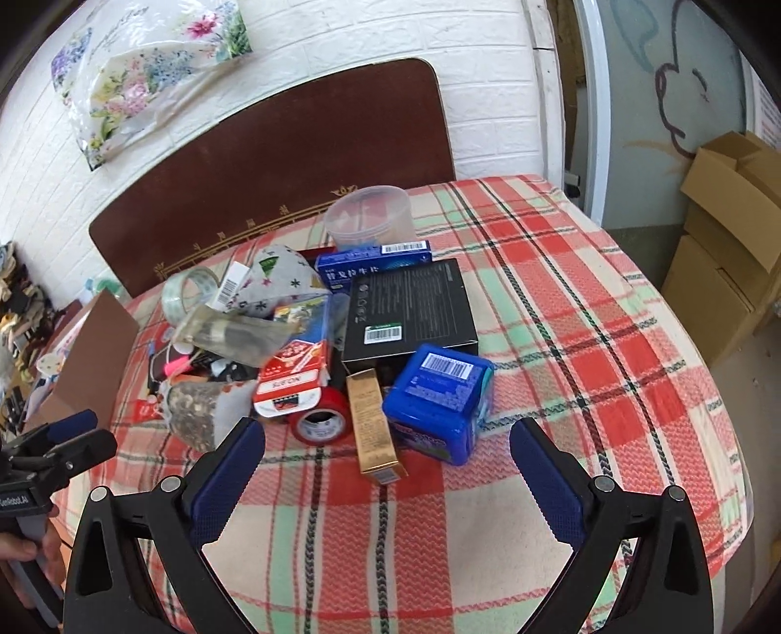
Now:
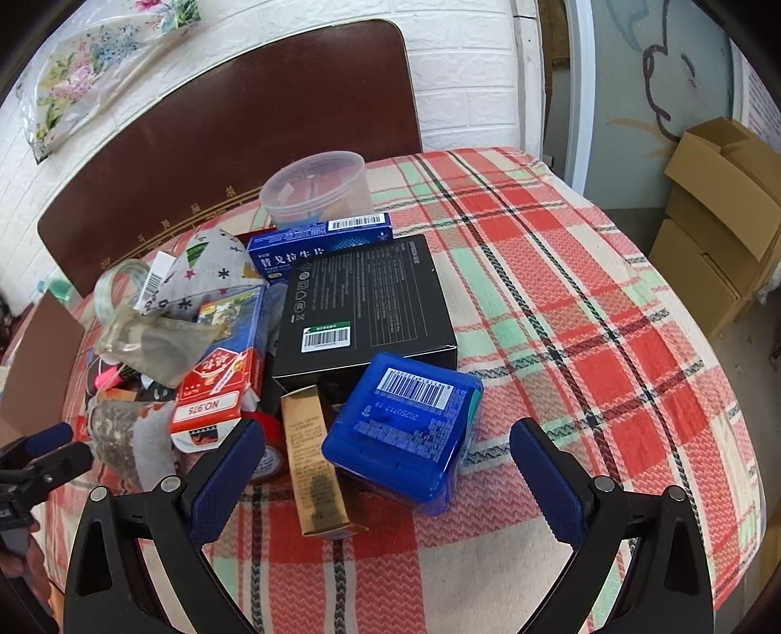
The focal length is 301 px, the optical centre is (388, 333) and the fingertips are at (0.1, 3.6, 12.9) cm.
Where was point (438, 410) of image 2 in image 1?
[462, 379]
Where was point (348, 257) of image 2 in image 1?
[398, 275]
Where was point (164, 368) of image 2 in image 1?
[247, 354]
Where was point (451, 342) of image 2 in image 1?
[474, 338]
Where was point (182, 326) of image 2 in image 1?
[261, 323]
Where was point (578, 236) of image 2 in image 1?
[584, 258]
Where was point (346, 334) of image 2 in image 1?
[398, 331]
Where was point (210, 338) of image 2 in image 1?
[287, 332]
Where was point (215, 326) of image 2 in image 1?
[291, 324]
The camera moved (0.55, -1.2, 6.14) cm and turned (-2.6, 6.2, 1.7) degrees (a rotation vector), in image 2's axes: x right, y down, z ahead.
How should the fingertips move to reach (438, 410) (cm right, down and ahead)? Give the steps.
Match in image 1: (462, 379)
Lens distortion: small
With the camera's turn undone = (462, 379) rotated by (2.6, -6.2, -1.7) degrees = (429, 363)
Parallax in y = 363 - 410 = -47 px
Pixels from centre = 363 - 333 = 30 px
Depth = (focal length * move down - pixels from centre * move ahead) / parallax = (301 * (-1.2) - 30 * 6.14) / (-47) = (-361.2 - 184.2) / (-47) = -545.4 / (-47) = 11.6 cm
Right of the camera: about 2.0 cm
Down from the camera: about 3.1 cm
Offset = (right, down, depth) - fingertips = (2.0, 3.1, 11.6) - (0.1, 3.6, 12.9) = (1.9, -0.5, -1.3) cm
Would the fingertips close on that exact spot? yes
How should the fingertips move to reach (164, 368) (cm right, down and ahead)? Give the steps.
Match in image 1: (247, 354)
Lens distortion: too large to triangulate
Depth: about 14.9 cm
Right of the camera: about -14.0 cm
Down from the camera: about 2.2 cm
Offset = (right, down, depth) - fingertips = (-14.0, 2.2, 14.9) - (0.1, 3.6, 12.9) = (-14.1, -1.4, 2.0) cm
Would the fingertips close on that exact spot? no
